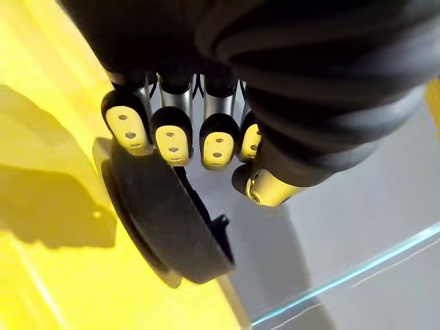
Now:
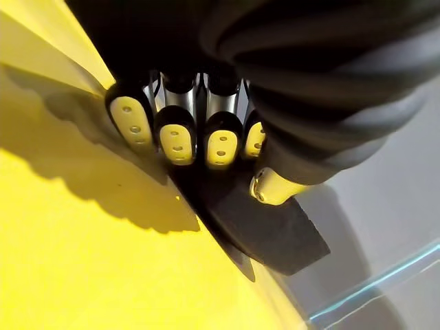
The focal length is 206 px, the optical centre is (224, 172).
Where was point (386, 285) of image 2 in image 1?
[323, 295]
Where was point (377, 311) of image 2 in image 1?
[314, 319]
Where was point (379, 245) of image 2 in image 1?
[320, 258]
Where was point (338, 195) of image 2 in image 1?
[290, 210]
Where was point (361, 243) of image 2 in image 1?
[305, 254]
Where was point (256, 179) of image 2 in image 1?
on the gripper
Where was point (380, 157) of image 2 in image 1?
[328, 181]
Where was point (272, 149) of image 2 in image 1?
on the gripper
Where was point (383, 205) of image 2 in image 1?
[327, 223]
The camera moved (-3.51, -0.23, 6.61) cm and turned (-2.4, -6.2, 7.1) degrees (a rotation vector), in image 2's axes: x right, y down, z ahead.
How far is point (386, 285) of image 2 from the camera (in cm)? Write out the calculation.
Match in image 1: (323, 295)
Lens distortion: small
With the camera's turn undone = (323, 295) rotated by (2.4, 6.2, -7.1) degrees = (364, 276)
Shift in x = 364 - 386 = -22 px
Pixels from centre = 364 - 224 = 140 px
Depth = (focal length · move right - pixels from centre · move ahead) / shift = (206 · (-3.51) - 140 · 6.61) / (-22) = (-723.06 - 925.4) / (-22) = -1648.46 / (-22) = 74.9 cm
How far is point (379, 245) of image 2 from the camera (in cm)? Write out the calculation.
Match in image 1: (320, 258)
Lens distortion: small
With the camera's turn undone = (320, 258) rotated by (2.4, 6.2, -7.1) degrees = (357, 239)
Shift in x = 357 - 379 = -22 px
Pixels from centre = 357 - 224 = 133 px
Depth = (focal length · move right - pixels from centre · move ahead) / shift = (206 · (-3.51) - 133 · 6.61) / (-22) = (-723.06 - 879.13) / (-22) = -1602.19 / (-22) = 72.8 cm
